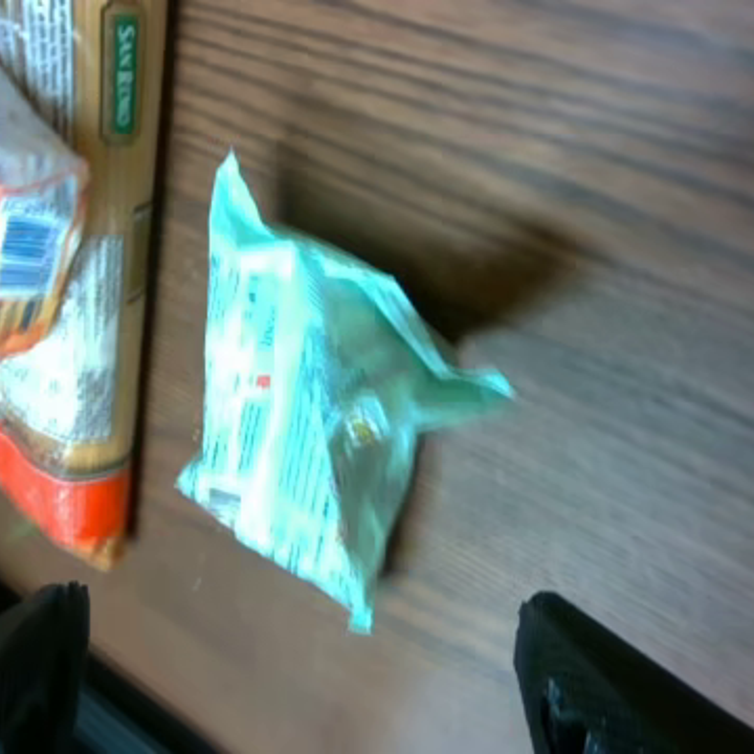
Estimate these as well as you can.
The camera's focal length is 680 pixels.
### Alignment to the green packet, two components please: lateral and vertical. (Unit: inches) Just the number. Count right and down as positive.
[0.3, -0.4]

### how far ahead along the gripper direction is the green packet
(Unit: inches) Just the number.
2.4

